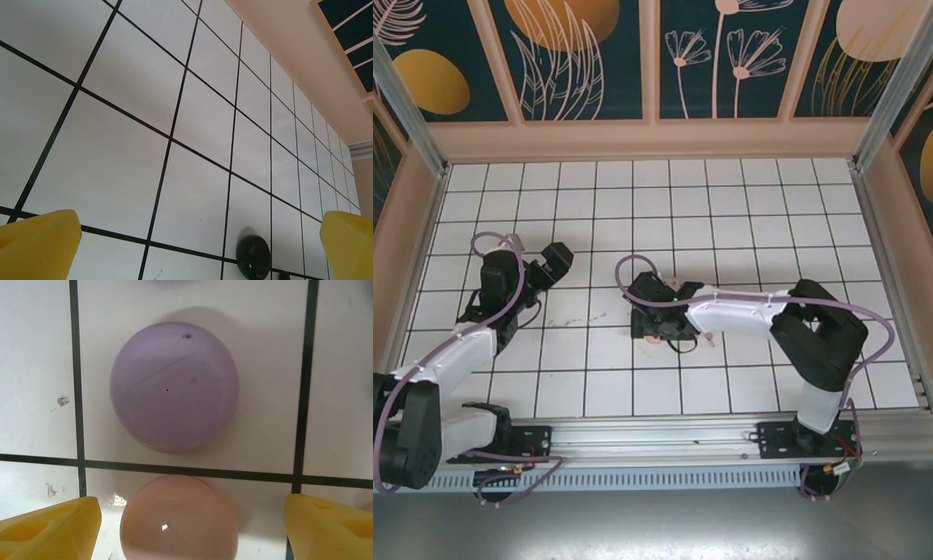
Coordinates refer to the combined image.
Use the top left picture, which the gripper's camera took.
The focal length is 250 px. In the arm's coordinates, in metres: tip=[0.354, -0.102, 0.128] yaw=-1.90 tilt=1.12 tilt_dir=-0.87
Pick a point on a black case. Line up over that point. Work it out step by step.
Black case: at (254, 256)
Where the gripper would land: (75, 229)
Gap right in the image: about 0.190 m
Gap up in the image: about -0.022 m
Image right, in the arm's axes = (cos(yaw), sin(yaw)) = (cos(-1.90), sin(-1.90)) = (-0.323, -0.946)
Image up, in the arm's axes = (-sin(yaw), cos(yaw)) = (0.946, -0.323)
Move = gap right * image right + gap up * image up = 0.190 * (-0.323, -0.946) + (-0.022) * (0.946, -0.323) = (-0.082, -0.173) m
New position = tip + move = (0.354, -0.102) + (-0.082, -0.173) = (0.272, -0.275) m
Length of the move = sqrt((-0.082)^2 + (-0.173)^2) = 0.191 m
Lined up to begin with (within 0.02 m)? 0.191 >= 0.02, so no
